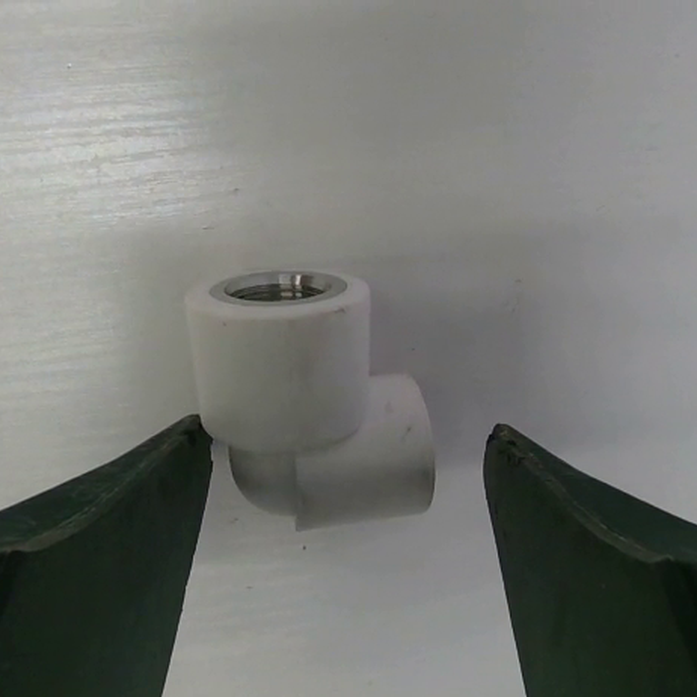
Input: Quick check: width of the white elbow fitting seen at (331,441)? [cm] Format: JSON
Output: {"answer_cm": 4.9}
